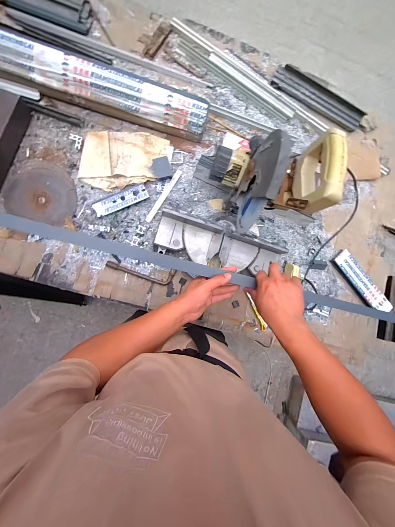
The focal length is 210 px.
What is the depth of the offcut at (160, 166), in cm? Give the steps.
Edge pixels: (158, 157), (164, 180)
Physical size: about 9.1 cm
Size in pixels = sqrt((164 - 158)^2 + (180 - 157)^2) = 24 px
Depth = focal length * physical size / size in pixels = 210 * 9.1 / 24 = 79.6 cm
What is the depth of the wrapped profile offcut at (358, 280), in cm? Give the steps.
Edge pixels: (337, 252), (386, 312)
Physical size: about 33.6 cm
Size in pixels = sqrt((386 - 337)^2 + (312 - 252)^2) = 77 px
Depth = focal length * physical size / size in pixels = 210 * 33.6 / 77 = 91.6 cm
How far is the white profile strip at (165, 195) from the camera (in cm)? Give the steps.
Edge pixels: (180, 170), (146, 222)
Physical size: about 24.2 cm
Size in pixels = sqrt((180 - 146)^2 + (222 - 170)^2) = 62 px
Depth = focal length * physical size / size in pixels = 210 * 24.2 / 62 = 82.0 cm
